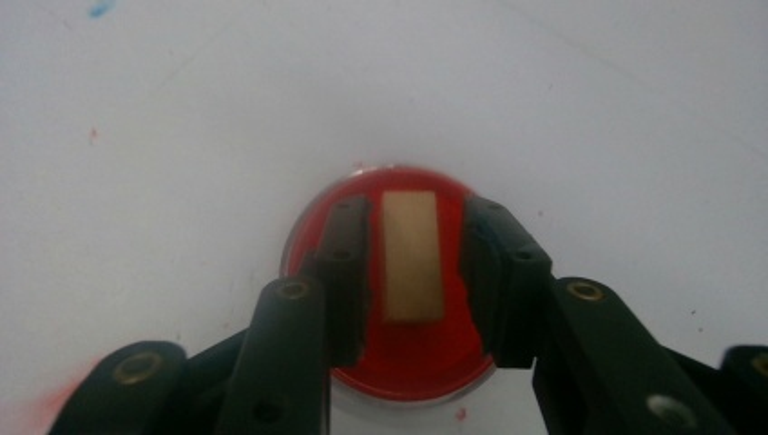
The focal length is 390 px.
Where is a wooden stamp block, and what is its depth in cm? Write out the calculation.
Position in the image: (412, 256)
Edge pixels: (409, 190), (414, 320)
Span in pixels = sqrt((414 - 409)**2 + (320 - 190)**2) = 130 px
True span ~ 3.3 cm
Distance from the camera = focal length * true span / span in pixels = 390 * 3.3 / 130 = 9.9 cm
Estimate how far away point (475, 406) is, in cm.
13.0
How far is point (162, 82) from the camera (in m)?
0.16
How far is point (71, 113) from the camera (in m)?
0.15
